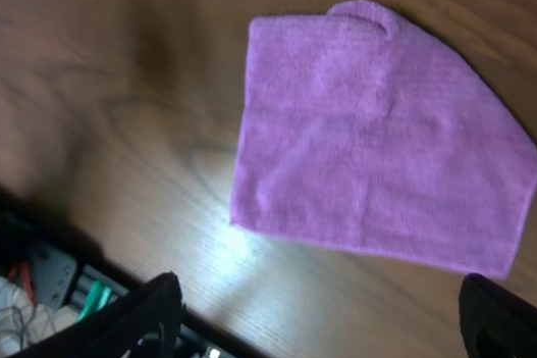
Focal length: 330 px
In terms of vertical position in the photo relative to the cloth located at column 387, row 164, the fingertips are further down.
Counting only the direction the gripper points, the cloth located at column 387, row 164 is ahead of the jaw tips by 23 cm.
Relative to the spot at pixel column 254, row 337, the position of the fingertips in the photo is higher.
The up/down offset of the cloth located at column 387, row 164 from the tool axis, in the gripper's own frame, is 5 cm down.
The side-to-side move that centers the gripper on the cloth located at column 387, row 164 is 7 cm right.
